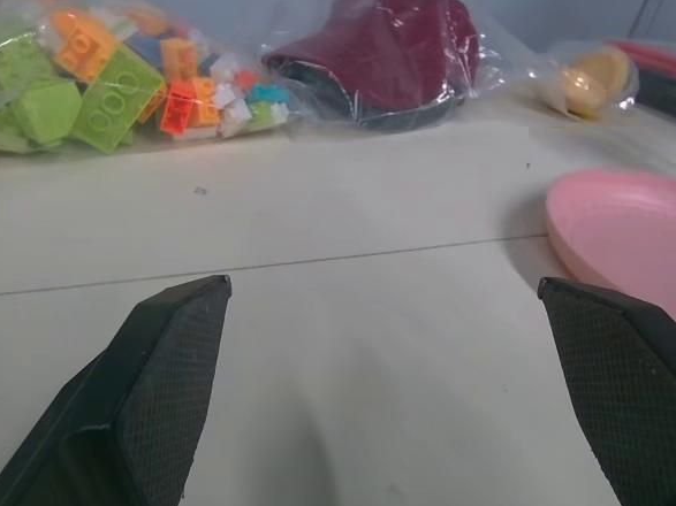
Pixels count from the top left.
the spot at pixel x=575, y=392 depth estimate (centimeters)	9
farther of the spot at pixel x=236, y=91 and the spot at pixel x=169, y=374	spot at pixel x=236, y=91
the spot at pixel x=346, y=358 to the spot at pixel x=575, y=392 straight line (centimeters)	11
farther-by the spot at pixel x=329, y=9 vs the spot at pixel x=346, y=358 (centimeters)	27
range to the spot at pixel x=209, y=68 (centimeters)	34
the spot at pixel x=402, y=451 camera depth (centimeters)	16
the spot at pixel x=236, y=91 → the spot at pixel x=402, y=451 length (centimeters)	28
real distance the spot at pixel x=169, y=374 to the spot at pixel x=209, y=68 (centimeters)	32
